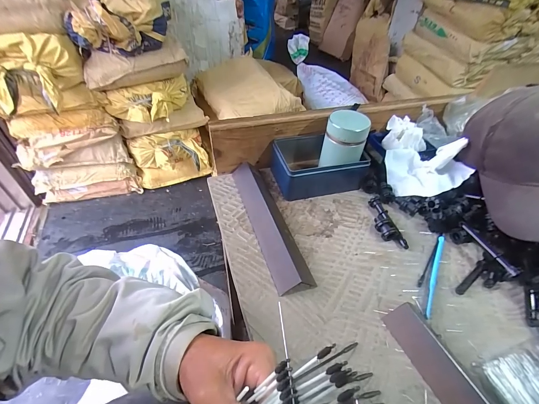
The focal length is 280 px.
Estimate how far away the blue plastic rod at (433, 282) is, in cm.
36.9
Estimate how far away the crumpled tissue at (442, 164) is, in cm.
48.6
